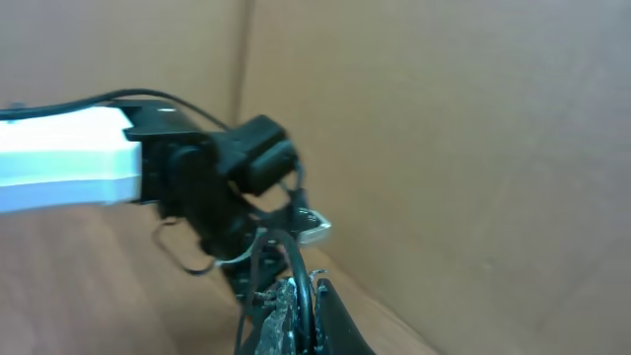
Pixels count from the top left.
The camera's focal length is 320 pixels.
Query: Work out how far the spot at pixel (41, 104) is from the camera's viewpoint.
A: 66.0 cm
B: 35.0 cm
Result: A
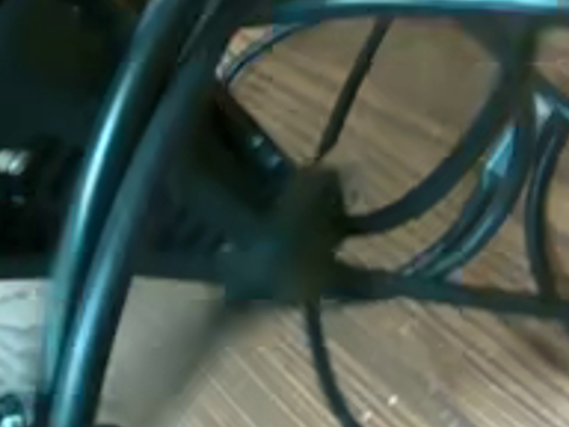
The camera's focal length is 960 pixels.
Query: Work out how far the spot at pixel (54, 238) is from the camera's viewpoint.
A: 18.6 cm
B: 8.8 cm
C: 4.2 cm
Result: A
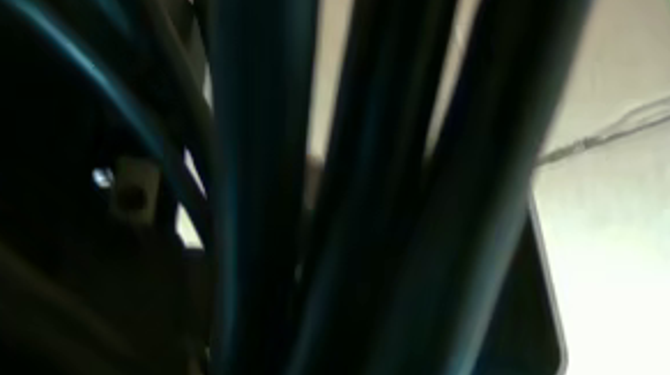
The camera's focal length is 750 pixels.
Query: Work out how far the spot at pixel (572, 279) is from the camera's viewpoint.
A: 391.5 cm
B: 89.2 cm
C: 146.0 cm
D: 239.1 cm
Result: B
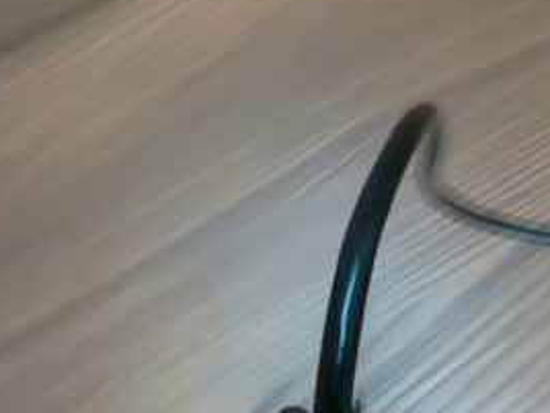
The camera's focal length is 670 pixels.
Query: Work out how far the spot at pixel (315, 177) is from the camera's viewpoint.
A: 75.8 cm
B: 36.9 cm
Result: B
